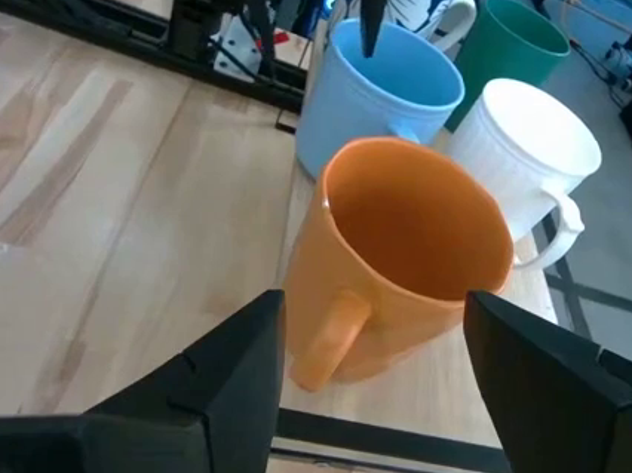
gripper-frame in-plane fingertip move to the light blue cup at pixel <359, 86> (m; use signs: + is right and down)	(-0.001, -0.035)
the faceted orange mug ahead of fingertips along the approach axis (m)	0.130
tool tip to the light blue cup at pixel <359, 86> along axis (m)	0.172
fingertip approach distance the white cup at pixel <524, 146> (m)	0.181
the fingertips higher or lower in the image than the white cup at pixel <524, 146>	lower
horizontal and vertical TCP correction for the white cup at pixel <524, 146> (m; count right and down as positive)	(0.095, -0.002)
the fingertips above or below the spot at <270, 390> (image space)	above
